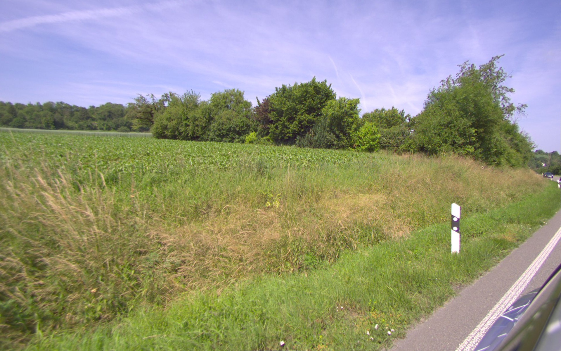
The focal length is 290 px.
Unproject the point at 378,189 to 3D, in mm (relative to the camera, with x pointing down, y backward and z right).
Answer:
(607, -10375, 3626)

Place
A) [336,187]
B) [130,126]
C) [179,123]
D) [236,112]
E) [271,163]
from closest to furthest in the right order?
[336,187] < [271,163] < [236,112] < [179,123] < [130,126]

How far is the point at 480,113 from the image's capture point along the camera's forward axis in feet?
77.9

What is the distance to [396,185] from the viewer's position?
378 inches

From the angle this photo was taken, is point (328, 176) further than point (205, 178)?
Yes

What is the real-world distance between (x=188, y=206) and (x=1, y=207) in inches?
109

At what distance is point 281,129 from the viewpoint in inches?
1225

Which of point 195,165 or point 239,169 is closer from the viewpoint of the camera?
point 239,169

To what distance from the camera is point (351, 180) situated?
412 inches

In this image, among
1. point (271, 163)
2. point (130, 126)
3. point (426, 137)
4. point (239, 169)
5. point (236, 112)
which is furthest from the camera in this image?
point (130, 126)

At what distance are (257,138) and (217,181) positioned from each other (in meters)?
26.8

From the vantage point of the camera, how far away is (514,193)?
54.6 ft

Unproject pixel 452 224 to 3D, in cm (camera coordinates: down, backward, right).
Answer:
(131, -752, 455)

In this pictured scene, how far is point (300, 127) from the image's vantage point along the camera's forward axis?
99.7 feet

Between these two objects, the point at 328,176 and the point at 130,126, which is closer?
the point at 328,176

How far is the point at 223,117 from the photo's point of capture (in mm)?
35038

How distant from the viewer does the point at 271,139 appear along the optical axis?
3273 centimetres

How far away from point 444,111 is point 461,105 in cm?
143

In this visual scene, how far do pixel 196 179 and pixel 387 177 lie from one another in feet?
22.5

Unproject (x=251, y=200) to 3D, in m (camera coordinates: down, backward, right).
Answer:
(0.64, -6.77, -0.58)

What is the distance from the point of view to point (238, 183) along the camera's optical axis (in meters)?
7.24

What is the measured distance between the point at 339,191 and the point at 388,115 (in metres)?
34.3

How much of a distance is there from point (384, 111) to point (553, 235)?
4238 cm
